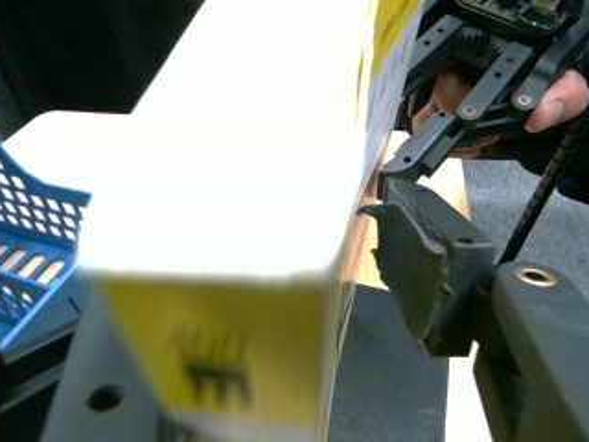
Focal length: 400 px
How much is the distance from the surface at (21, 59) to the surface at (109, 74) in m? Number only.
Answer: 0.26
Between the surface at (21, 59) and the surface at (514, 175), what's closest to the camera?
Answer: surface at (21, 59)
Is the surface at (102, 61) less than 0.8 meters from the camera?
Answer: No.
